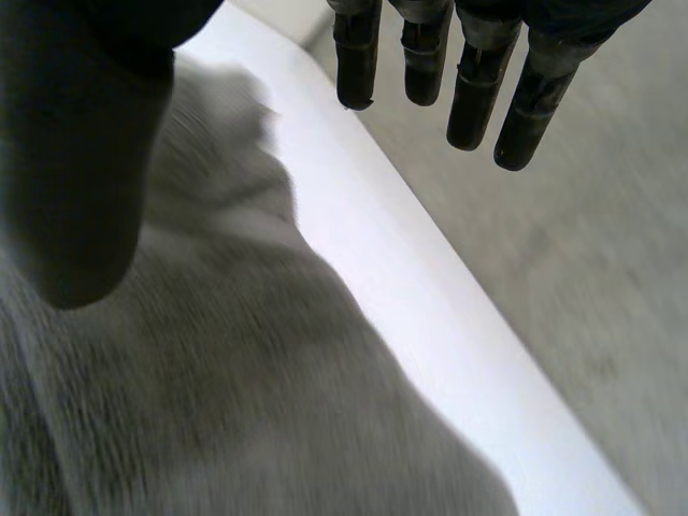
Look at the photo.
Judging by eye, the surface at <511, 428> is 16.8 inches from the camera.
In the real scene, the surface at <685, 135> and the surface at <676, 343> are separated by 10.0 inches, point to point.
The distance between the lens and the surface at <577, 453> is 19.8 inches.
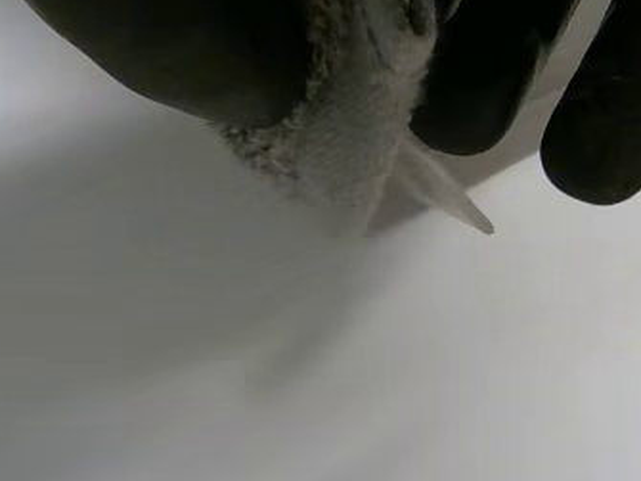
Judging by eye, the surface at <111, 177> is 7.9 inches from the camera.
In the real scene, the surface at <506, 294> and the surface at <299, 443> are separated by 3.8 inches, point to point.
The distance between the lens and the surface at <299, 443> is 8.5 inches.
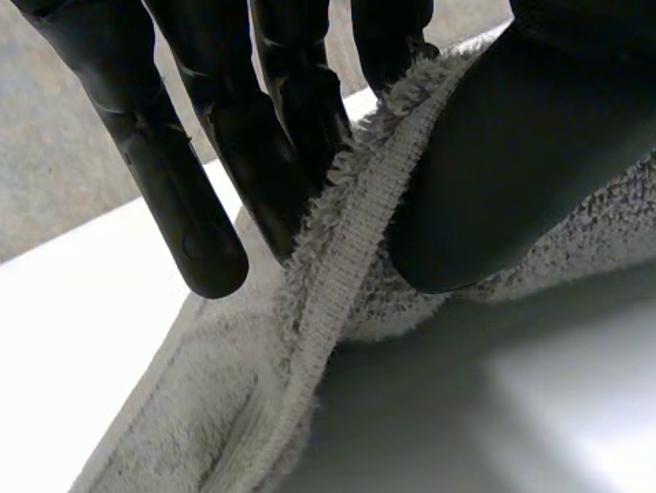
Judging by eye, the surface at <98, 290> is 16.4 inches from the camera.
In the real scene, the surface at <3, 124> and the surface at <33, 114> are separated by 1.2 inches, point to point.
The distance between the lens and the surface at <81, 392> is 11.3 inches.
